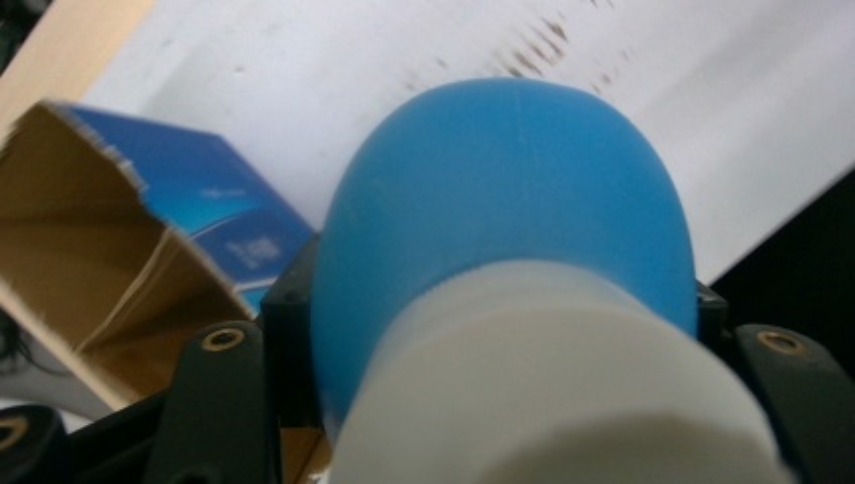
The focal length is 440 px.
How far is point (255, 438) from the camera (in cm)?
6.2
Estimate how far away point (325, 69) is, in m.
0.367
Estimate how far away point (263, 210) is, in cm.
33.3
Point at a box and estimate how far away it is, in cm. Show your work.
Location: (95, 192)
Endpoints: (30, 332), (212, 135)
Size in pixels = sqrt((212 - 30)**2 + (332 - 135)**2) = 268 px
Real size ~ 18.4 cm
Distance from the camera = focal length * real size / size in pixels = 440 * 18.4 / 268 = 30.2 cm
